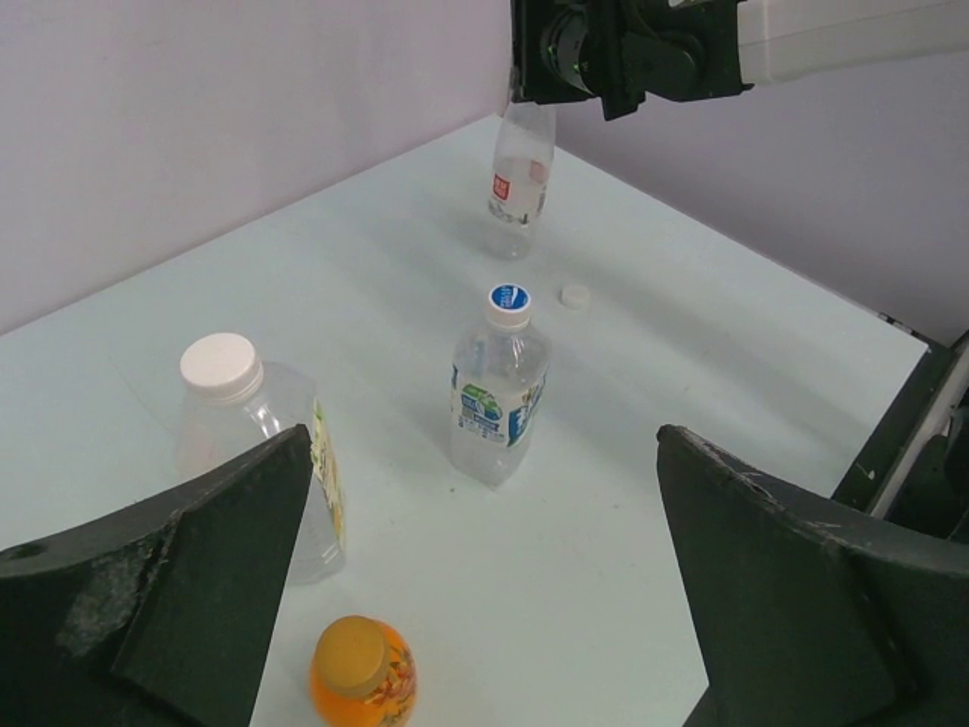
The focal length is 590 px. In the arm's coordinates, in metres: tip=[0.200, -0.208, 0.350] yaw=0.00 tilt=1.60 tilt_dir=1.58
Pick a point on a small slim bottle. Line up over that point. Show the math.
Small slim bottle: at (361, 670)
Where the gripper would land: (463, 720)
Error right in the picture ≈ -0.057 m
Error up in the picture ≈ 0.001 m
Picture right, in the arm's axes = (cos(yaw), sin(yaw)) = (cos(0.00), sin(0.00)) = (1.000, 0.000)
Picture up, in the arm's axes = (-sin(yaw), cos(yaw)) = (0.000, 1.000)
Move = error right · picture right + error up · picture up = -0.057 · (1.000, 0.000) + 0.001 · (0.000, 1.000) = (-0.057, 0.001) m
Goal = tip + move = (0.200, -0.208) + (-0.057, 0.001) = (0.143, -0.207) m
Length of the move = √((-0.057)² + 0.001²) = 0.057 m
Already lined up (within 0.02 m)? 0.057 ≥ 0.02, so no
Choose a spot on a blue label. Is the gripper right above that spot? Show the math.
Blue label: at (506, 296)
Where the gripper would land: (463, 720)
Error right in the picture ≈ 0.020 m
Error up in the picture ≈ 0.216 m
Picture right, in the arm's axes = (cos(yaw), sin(yaw)) = (cos(0.00), sin(0.00)) = (1.000, 0.000)
Picture up, in the arm's axes = (-sin(yaw), cos(yaw)) = (0.000, 1.000)
Move = error right · picture right + error up · picture up = 0.020 · (1.000, 0.000) + 0.216 · (0.000, 1.000) = (0.020, 0.216) m
Goal = tip + move = (0.200, -0.208) + (0.020, 0.216) = (0.220, 0.008) m
Length of the move = √(0.020² + 0.216²) = 0.217 m
Lined up (within 0.02 m)? 0.217 ≥ 0.02, so no
